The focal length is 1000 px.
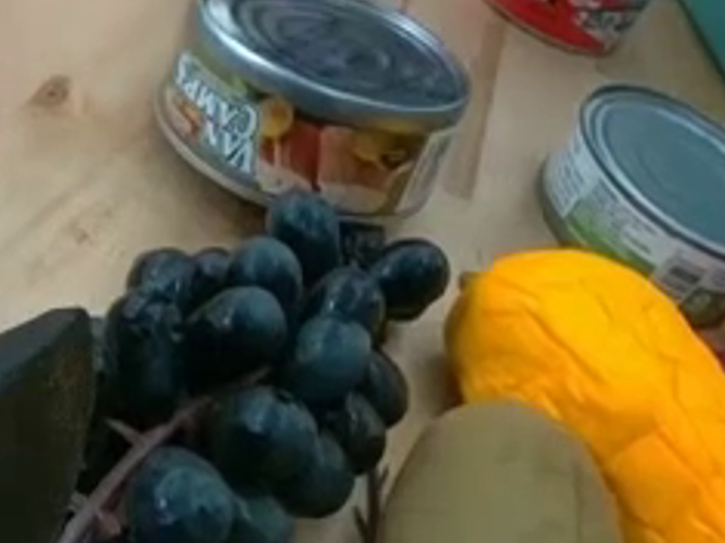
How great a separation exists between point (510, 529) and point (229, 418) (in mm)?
54

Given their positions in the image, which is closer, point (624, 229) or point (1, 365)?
point (1, 365)

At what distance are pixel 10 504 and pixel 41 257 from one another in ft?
0.507

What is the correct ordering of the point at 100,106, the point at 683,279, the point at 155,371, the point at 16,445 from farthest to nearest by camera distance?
the point at 683,279
the point at 100,106
the point at 155,371
the point at 16,445

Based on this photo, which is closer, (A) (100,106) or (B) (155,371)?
(B) (155,371)

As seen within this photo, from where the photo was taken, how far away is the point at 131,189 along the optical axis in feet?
0.855

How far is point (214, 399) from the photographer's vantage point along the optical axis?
0.190 m

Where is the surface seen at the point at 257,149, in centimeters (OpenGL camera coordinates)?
(-2.6, 3.1, -24.9)

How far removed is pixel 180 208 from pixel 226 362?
0.083m

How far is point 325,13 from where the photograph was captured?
0.934ft

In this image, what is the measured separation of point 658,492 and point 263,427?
0.290 feet

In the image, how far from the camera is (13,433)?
3.44 inches

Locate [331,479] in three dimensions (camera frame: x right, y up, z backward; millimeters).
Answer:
(-6, -39, -196)

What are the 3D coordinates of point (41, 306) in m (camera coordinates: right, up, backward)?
(-0.072, -0.008, -0.225)

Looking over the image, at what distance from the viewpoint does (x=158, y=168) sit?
0.891 feet

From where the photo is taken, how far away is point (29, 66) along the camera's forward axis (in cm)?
27.7

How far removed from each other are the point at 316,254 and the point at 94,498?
82mm

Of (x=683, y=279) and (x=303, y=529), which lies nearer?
(x=303, y=529)

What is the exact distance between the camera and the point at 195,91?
0.829 ft

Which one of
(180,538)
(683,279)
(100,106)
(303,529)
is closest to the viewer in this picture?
(180,538)

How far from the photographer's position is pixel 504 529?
0.185 metres

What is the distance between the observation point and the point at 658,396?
0.218 meters
